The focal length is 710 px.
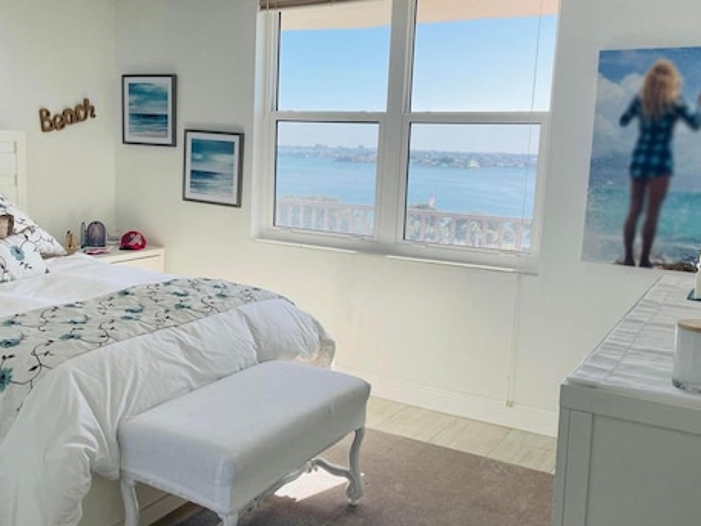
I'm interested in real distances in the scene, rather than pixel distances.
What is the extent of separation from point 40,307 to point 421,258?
196cm

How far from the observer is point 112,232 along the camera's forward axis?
4.72 m

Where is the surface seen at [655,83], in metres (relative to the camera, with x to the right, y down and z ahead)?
(1.28, -0.76, 3.10)

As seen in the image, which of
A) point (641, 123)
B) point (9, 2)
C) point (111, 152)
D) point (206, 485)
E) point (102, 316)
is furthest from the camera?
point (111, 152)

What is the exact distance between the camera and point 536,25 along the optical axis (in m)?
3.43

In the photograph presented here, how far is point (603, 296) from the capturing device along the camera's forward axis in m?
3.34

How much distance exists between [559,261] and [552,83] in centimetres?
83

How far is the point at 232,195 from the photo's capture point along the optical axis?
13.9 ft

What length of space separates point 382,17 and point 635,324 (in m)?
2.55

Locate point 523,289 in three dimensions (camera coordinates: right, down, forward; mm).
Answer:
(832, 126, 3499)

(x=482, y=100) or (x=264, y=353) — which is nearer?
(x=264, y=353)

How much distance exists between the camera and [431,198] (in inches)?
149

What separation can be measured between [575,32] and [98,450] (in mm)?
2666

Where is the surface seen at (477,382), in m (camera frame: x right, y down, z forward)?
(0.64, 0.61, 3.67)

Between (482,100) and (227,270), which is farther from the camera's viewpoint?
(227,270)

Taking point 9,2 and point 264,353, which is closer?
point 264,353

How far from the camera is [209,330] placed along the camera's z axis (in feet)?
8.32

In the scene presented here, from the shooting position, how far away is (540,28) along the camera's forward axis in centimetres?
342

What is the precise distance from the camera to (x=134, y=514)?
6.80 feet

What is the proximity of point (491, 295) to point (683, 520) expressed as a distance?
7.72ft

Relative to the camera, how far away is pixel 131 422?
206 centimetres

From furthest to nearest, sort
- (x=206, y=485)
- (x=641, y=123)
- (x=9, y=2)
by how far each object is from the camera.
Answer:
(x=9, y=2)
(x=641, y=123)
(x=206, y=485)

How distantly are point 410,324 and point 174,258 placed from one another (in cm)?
167
